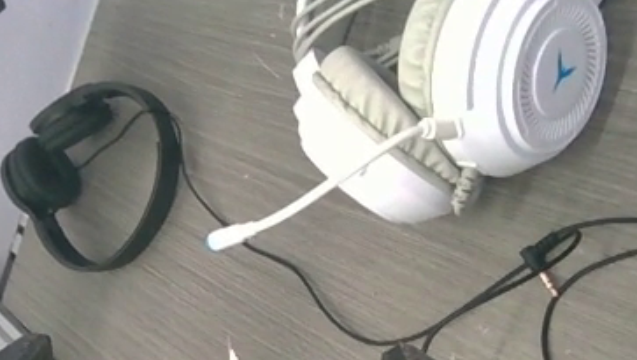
- What's the z-distance of the spot at column 337, row 301 from the camera (cm)?
- 46.9 centimetres
- Estimate depth: the spot at column 178, row 0. Report lengths in cm.
- 63.5 centimetres
- How much depth separates the spot at column 550, row 178 from the spot at column 165, row 21 (cm)?
- 23.8 centimetres
- what is distance of the spot at column 453, row 220 to the camera
Report lengths in cm.
- 43.2 centimetres
- what's the real distance the spot at column 178, row 0 to the spot at column 550, row 178
Report lengths in cm.
- 36.0 centimetres
